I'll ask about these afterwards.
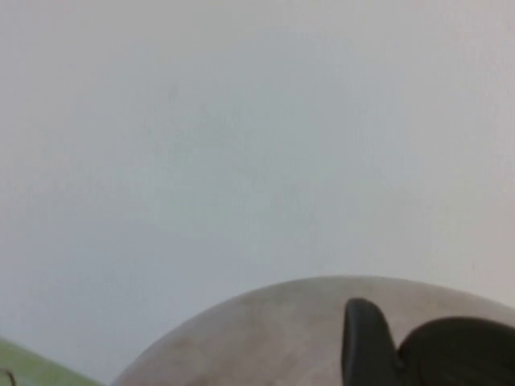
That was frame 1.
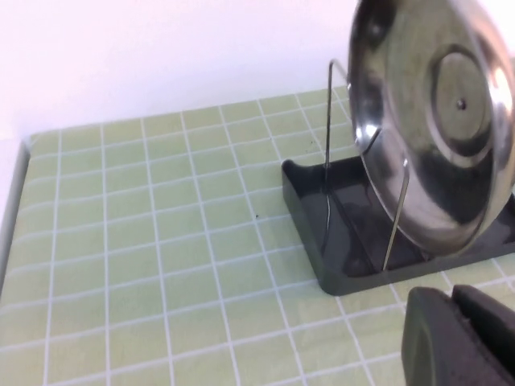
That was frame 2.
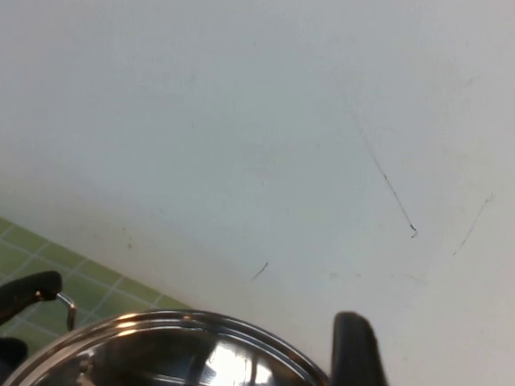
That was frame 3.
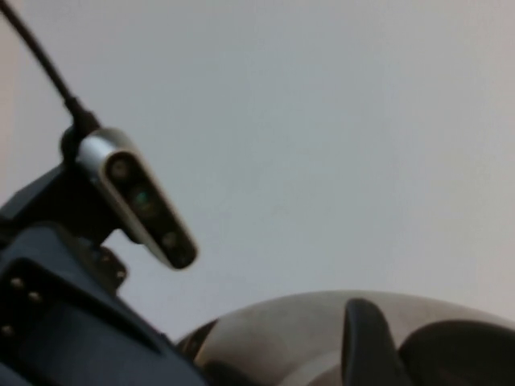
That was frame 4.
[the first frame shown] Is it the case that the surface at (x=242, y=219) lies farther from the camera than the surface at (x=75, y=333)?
no
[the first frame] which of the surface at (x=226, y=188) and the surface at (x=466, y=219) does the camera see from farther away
the surface at (x=226, y=188)
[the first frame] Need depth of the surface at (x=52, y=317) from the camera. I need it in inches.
23.6 inches
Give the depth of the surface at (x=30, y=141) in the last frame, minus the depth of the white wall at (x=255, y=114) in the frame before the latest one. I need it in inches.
6.9 inches
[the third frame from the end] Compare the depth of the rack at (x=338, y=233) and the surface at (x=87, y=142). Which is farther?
the surface at (x=87, y=142)
